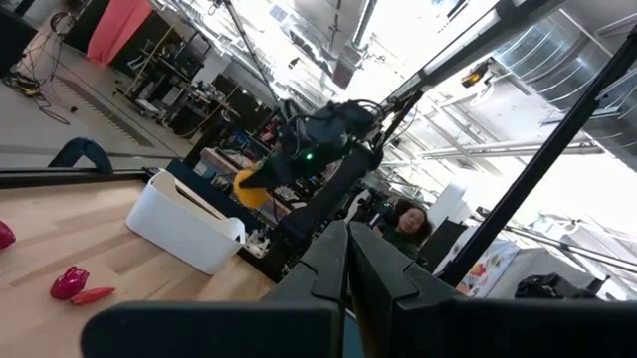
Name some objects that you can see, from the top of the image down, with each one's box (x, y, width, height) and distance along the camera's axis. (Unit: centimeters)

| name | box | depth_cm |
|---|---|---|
| red cloth | [87, 0, 65, 65] | 446.8 |
| white plastic bin | [126, 170, 120, 104] | 52.9 |
| red chili pepper | [50, 267, 40, 33] | 33.2 |
| red chili pepper | [71, 287, 44, 18] | 34.8 |

